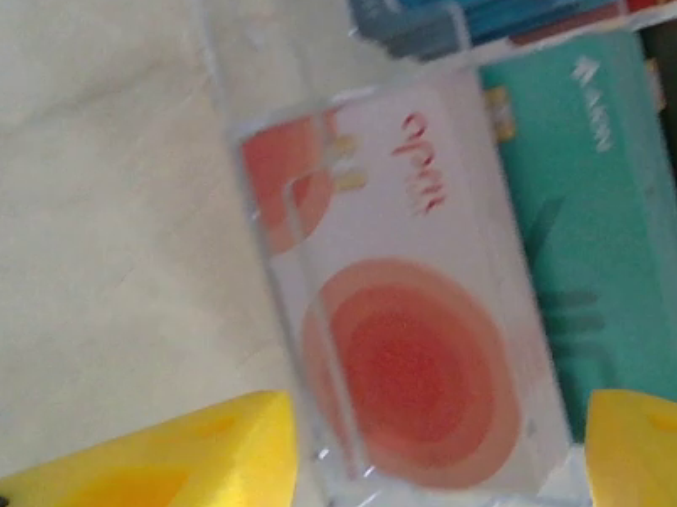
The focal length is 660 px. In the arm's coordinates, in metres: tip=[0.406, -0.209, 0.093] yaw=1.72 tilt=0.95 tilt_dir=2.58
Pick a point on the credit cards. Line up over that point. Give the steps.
Credit cards: at (411, 327)
Spot straight below the gripper: (215, 387)
Offset right in the image ≈ 0.026 m
Offset up in the image ≈ 0.013 m
Image right, in the arm's axes = (cos(yaw), sin(yaw)) = (cos(1.72), sin(1.72)) = (-0.149, 0.989)
Image up, in the arm's axes = (-sin(yaw), cos(yaw)) = (-0.989, -0.149)
Move = offset right × image right + offset up × image up = 0.026 × (-0.149, 0.989) + 0.013 × (-0.989, -0.149) = (-0.017, 0.024) m
New position = tip + move = (0.406, -0.209) + (-0.017, 0.024) = (0.389, -0.185) m
Length of the move = √((-0.017)² + 0.024²) = 0.029 m
Lined up before the move (within 0.02 m)? 0.029 ≥ 0.02, so no
